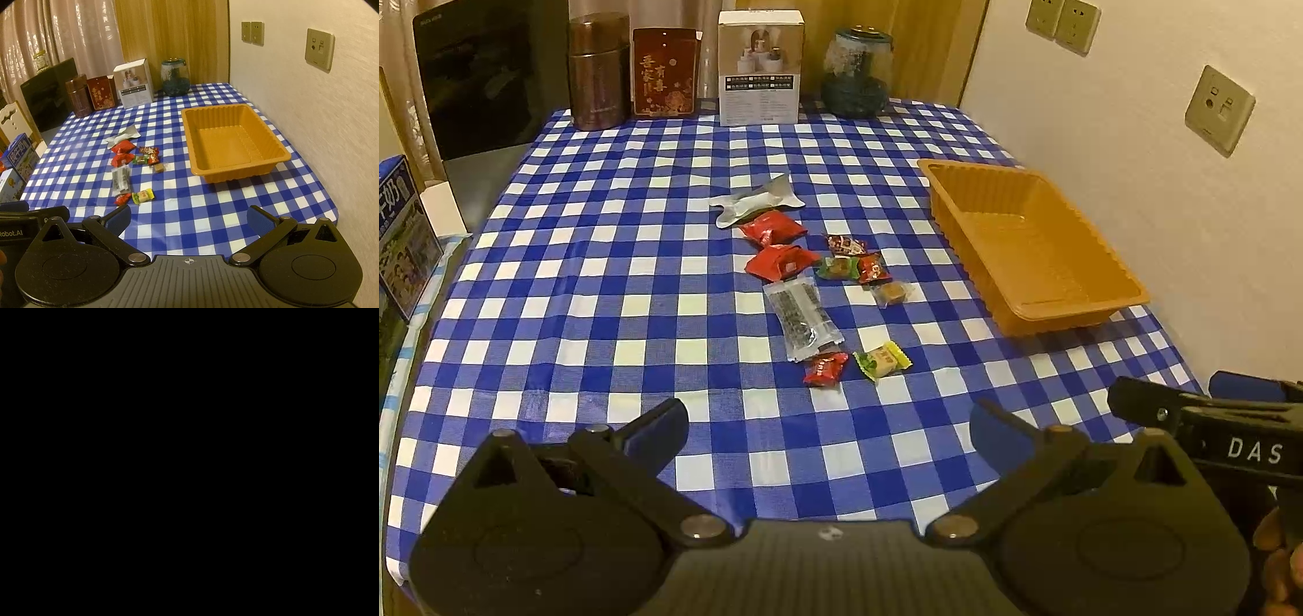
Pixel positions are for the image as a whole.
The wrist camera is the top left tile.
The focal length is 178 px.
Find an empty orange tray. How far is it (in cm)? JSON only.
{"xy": [233, 142], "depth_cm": 48.1}
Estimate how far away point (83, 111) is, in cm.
69.2
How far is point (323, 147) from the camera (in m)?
0.325
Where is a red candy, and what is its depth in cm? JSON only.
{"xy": [122, 199], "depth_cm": 35.7}
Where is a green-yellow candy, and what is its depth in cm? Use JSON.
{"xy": [142, 196], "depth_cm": 35.9}
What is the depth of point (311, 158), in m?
0.375
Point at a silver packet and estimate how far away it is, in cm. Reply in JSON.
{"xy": [123, 136], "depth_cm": 52.5}
